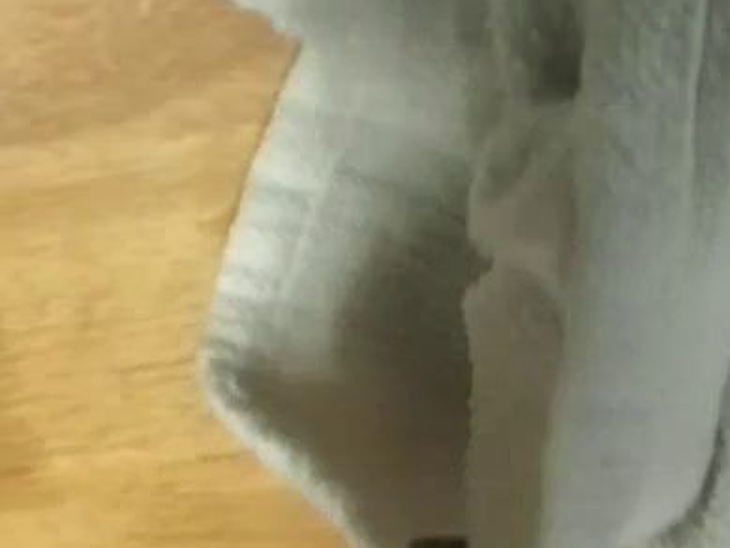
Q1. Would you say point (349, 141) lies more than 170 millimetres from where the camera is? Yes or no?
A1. Yes

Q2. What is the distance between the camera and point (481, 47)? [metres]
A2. 0.222 metres

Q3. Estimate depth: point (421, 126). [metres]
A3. 0.237 metres

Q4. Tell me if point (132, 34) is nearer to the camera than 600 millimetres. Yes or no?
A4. Yes

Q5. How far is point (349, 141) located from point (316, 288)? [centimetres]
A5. 2.7 centimetres

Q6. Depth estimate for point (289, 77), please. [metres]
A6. 0.252 metres

